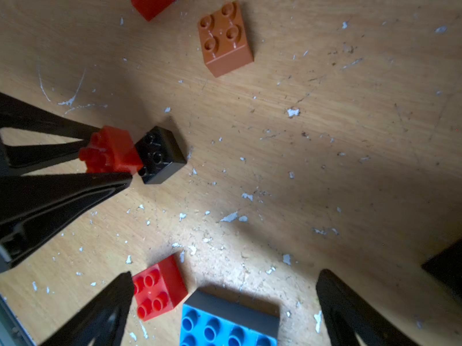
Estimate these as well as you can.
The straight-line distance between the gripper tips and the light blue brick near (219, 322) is 2 in.
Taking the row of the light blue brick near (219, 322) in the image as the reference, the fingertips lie above it.
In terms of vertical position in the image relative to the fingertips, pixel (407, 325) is further down.
